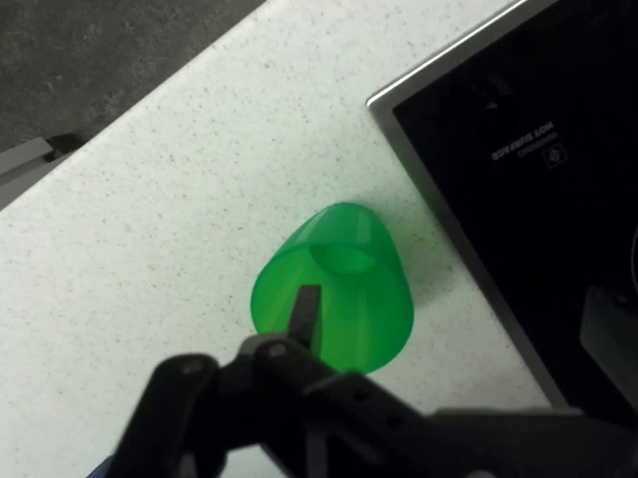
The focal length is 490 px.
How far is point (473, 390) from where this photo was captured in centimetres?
33.3

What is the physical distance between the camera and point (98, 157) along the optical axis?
11.73 inches

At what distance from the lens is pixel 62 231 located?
32.4 centimetres

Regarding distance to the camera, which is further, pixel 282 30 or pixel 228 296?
pixel 228 296

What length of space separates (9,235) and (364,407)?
1.047ft

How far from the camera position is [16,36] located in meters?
1.19

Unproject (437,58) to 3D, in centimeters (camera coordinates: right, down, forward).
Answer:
(6.0, -9.1, 24.1)

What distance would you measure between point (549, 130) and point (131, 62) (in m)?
1.14

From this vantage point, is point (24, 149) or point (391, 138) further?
point (24, 149)

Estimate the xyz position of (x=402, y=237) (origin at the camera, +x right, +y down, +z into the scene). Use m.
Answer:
(0.051, -0.001, 0.292)

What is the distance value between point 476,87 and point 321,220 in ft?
0.34

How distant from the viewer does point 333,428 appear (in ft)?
0.29

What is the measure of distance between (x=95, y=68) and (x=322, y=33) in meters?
1.13

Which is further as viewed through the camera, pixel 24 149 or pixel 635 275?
pixel 24 149

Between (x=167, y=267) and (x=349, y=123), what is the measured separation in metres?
0.15

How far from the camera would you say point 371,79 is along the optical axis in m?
0.25

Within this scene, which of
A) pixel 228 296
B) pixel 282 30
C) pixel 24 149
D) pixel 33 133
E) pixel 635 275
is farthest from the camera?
pixel 33 133

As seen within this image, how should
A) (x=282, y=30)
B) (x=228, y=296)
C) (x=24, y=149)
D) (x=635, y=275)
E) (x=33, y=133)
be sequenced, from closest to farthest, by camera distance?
(x=282, y=30), (x=635, y=275), (x=228, y=296), (x=24, y=149), (x=33, y=133)

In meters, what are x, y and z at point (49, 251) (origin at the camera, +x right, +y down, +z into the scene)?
(-0.174, 0.008, 0.332)

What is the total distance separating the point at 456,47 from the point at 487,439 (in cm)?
20.4

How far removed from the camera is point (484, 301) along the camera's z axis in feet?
1.00

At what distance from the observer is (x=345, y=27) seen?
24.4cm

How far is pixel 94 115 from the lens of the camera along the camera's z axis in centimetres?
125.1
